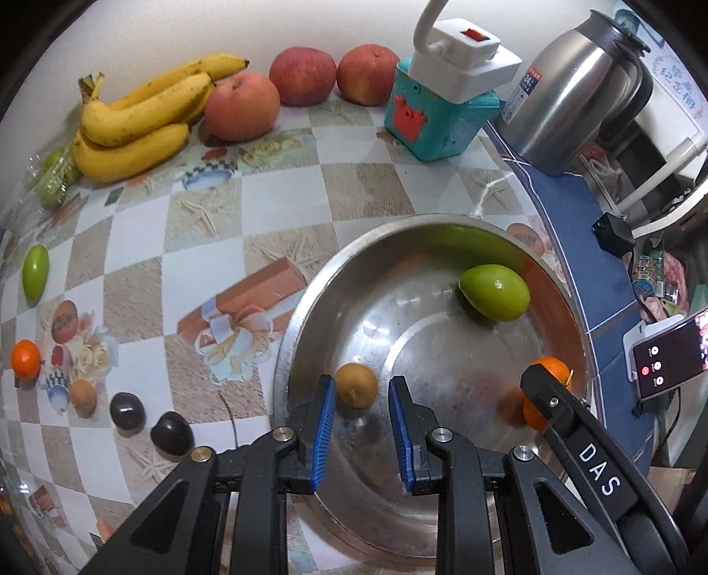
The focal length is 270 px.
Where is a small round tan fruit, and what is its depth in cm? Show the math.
Pixel: (356, 384)
Edges: (353, 362), (361, 409)
Span in the image = √((361 - 353)² + (409 - 362)²) = 48 px
Physical span ≈ 2.6 cm
Depth = focal length · physical span / span in the image = 270 · 2.6 / 48 = 14.6 cm
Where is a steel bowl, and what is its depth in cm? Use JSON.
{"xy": [309, 310], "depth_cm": 14.1}
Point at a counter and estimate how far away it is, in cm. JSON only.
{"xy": [282, 185], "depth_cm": 19.5}
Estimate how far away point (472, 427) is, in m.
0.168
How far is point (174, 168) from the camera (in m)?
0.187
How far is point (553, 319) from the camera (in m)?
0.184
